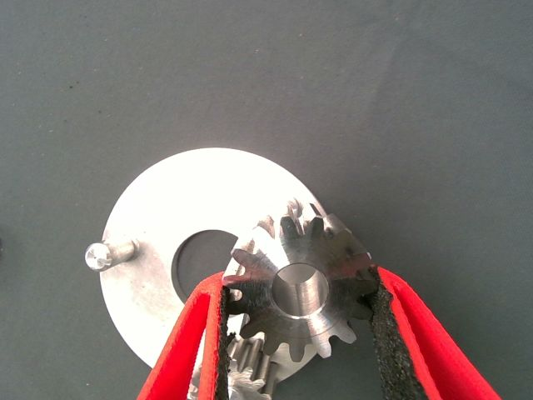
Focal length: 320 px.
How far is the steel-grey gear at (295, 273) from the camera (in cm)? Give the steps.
Actual span ≈ 4.1 cm
Endpoints: (280, 219), (319, 353)
Span in the image = √((319 - 280)² + (353 - 219)²) = 140 px
Depth = focal length · actual span / span in the image = 320 · 4.1 / 140 = 9.4 cm
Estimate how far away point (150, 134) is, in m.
0.176
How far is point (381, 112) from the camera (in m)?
0.163
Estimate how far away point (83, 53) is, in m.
0.178
